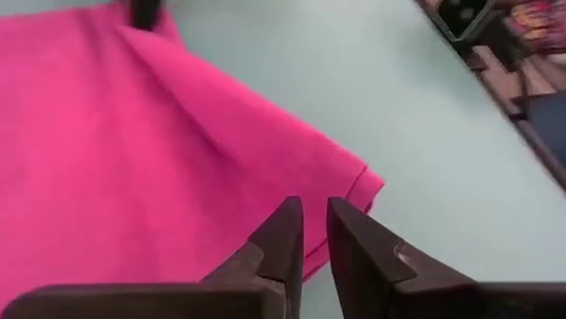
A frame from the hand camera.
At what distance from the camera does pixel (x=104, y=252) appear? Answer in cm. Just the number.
15.5
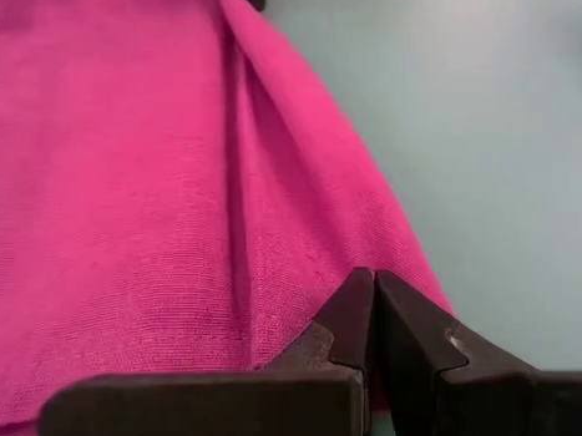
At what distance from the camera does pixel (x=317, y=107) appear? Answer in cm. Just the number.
14.1
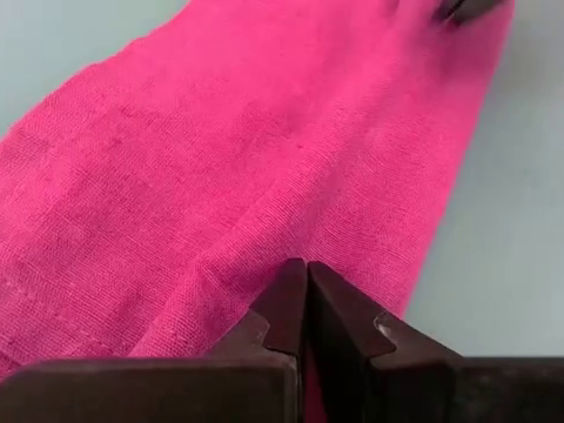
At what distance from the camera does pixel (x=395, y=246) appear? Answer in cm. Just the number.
11.9
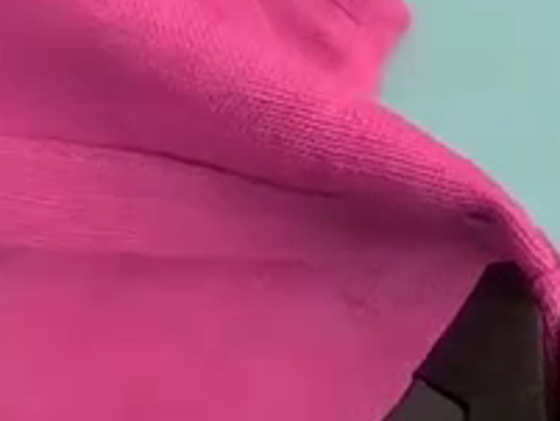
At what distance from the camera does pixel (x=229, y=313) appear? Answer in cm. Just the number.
19.2
